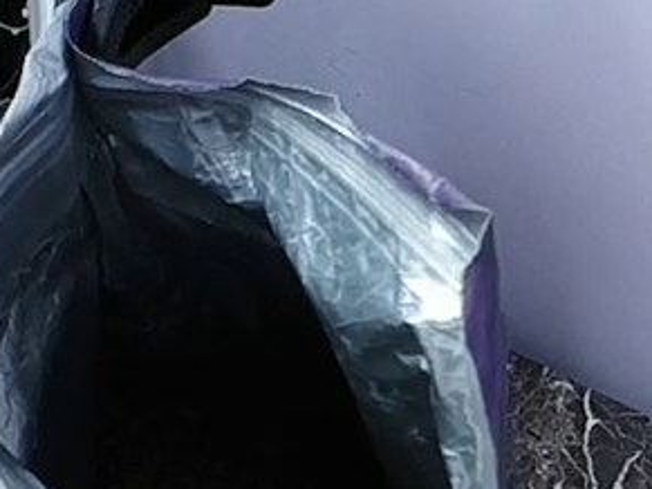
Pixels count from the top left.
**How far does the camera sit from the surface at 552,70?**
The estimated depth of the surface at 552,70 from the camera is 56.8 cm.

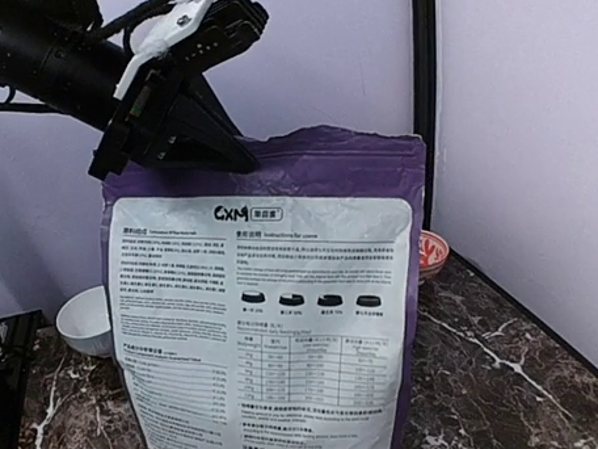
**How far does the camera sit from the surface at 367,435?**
The estimated depth of the surface at 367,435 from the camera is 33.0 cm.

